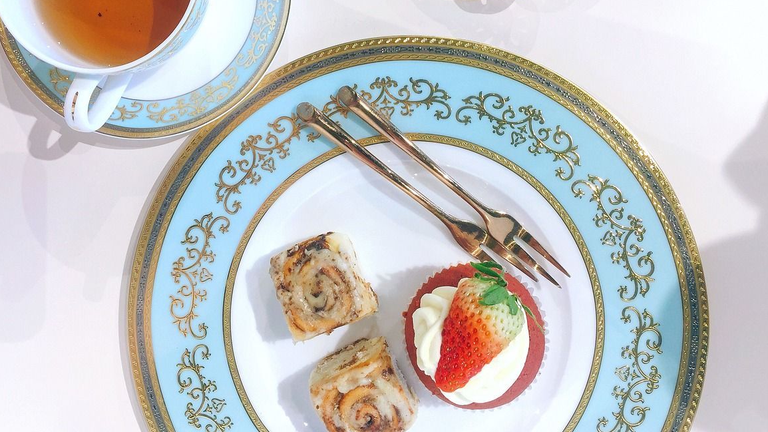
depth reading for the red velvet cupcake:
33.5 cm
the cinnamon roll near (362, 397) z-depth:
35.2 cm
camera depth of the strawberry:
33.1 cm
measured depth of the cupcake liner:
35.7 cm
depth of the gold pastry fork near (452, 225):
36.0 cm
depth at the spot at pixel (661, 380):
35.9 cm
